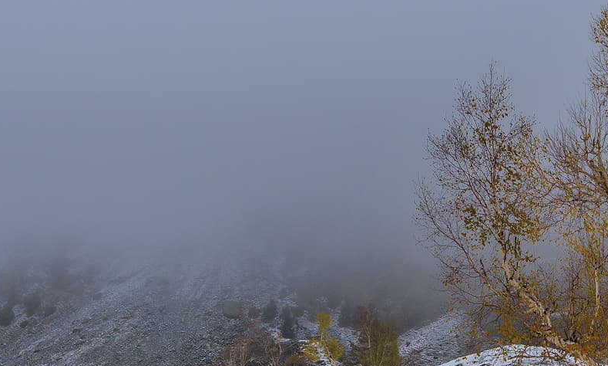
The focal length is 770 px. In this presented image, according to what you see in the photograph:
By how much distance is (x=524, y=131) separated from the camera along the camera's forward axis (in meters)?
18.6

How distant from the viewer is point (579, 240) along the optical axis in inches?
703

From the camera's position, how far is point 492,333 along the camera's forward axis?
17375mm

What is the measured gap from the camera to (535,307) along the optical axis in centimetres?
1751

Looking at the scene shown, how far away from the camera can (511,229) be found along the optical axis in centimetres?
1818

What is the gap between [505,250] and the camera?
1809 cm

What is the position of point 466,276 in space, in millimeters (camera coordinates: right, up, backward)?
(3951, -2267, -18289)

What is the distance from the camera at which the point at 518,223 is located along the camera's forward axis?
18171 millimetres

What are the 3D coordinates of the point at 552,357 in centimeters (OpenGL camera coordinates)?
(578, -407, -1736)

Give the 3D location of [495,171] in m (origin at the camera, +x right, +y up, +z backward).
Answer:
(4.68, 0.25, -18.62)

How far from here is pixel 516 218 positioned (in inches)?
716

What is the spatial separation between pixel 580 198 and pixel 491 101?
10.7 ft

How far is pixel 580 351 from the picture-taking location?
17.2 meters
